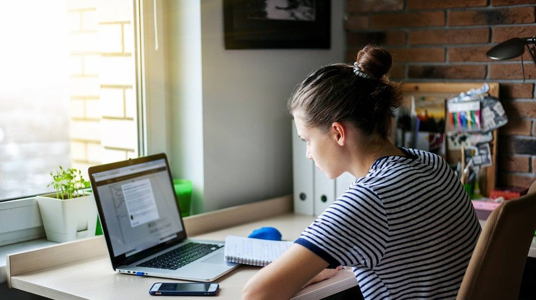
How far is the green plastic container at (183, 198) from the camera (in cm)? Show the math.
Opposite edges: (181, 179), (188, 216)
Real span parallel to the image plane: about 13.6 cm
Span in pixels = sqrt((188 - 181)^2 + (216 - 179)^2) = 38 px
Focal length: about 600 px
Depth = focal length * real span / span in pixels = 600 * 13.6 / 38 = 214.7 cm
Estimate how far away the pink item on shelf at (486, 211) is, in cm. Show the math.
Opposite edges: (472, 203), (501, 203)
Real span parallel to the image plane: about 10.3 cm
Span in pixels = 501 - 472 = 29 px
Depth = focal length * real span / span in pixels = 600 * 10.3 / 29 = 213.1 cm
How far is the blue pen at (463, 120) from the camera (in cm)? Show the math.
Opposite edges: (463, 112), (465, 129)
Real span parallel to the image plane: about 6.7 cm
Span in pixels = sqrt((465 - 463)^2 + (129 - 112)^2) = 17 px
Depth = focal length * real span / span in pixels = 600 * 6.7 / 17 = 236.5 cm
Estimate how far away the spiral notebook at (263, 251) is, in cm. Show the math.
Opposite edges: (225, 239), (292, 244)
Real span parallel to the image plane: about 19.4 cm
Span in pixels = sqrt((292 - 225)^2 + (244 - 239)^2) = 67 px
Depth = focal length * real span / span in pixels = 600 * 19.4 / 67 = 173.7 cm
